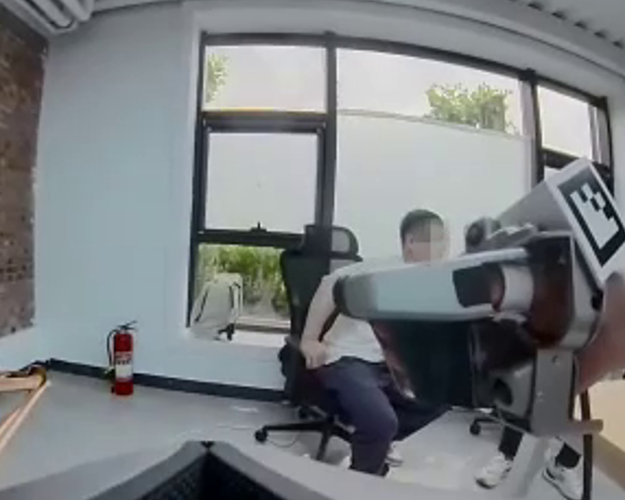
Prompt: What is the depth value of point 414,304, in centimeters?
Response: Looks like 19.0 cm.

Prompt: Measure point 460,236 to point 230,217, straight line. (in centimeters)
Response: Looks like 168.3 cm.

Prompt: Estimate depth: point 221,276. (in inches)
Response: About 89.3 in from the camera.

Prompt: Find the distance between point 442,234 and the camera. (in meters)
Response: Estimated at 1.489 m.

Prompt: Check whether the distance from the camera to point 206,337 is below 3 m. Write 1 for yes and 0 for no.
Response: 1

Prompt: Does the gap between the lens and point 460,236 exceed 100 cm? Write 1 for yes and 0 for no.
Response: 1

